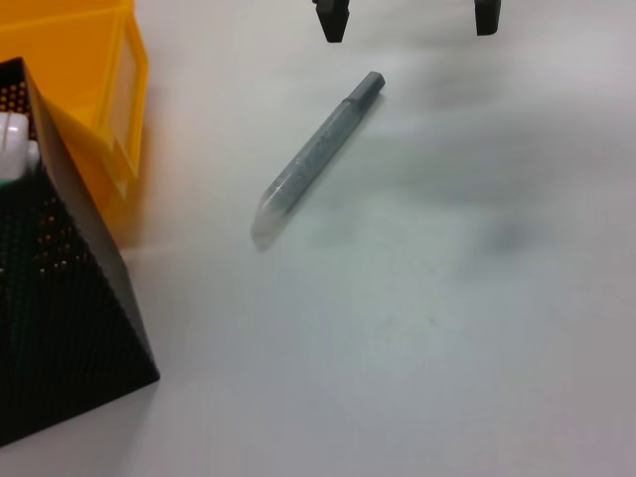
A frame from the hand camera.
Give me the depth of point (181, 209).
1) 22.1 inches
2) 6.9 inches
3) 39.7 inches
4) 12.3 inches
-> 4
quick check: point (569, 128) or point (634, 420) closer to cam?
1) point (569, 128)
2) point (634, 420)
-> 2
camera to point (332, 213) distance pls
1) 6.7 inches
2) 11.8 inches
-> 2
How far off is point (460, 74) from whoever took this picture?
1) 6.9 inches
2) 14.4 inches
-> 2
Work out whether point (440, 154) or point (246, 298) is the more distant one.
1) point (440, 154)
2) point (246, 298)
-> 1
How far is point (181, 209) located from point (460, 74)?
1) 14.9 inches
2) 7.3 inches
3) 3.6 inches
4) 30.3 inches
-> 2
